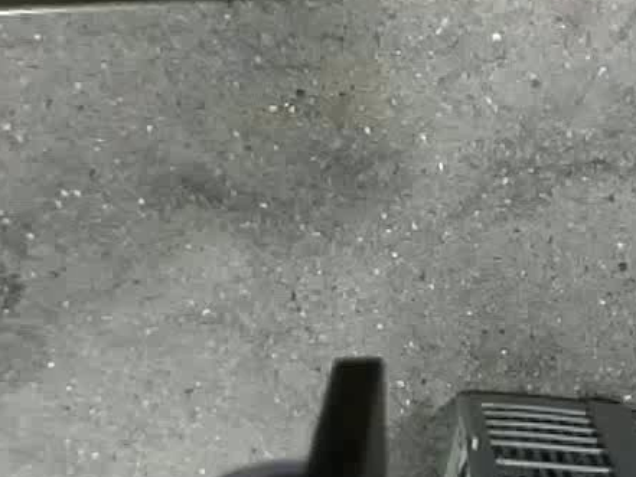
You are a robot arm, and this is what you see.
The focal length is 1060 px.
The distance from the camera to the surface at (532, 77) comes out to 43.9cm.
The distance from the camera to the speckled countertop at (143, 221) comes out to 46.6cm.
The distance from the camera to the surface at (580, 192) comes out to 45.8cm.
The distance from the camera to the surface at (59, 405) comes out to 50.1cm.
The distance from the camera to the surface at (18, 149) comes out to 45.5cm.
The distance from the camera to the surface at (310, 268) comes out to 47.4cm.
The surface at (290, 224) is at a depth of 46.6cm.
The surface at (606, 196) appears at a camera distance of 45.9cm.
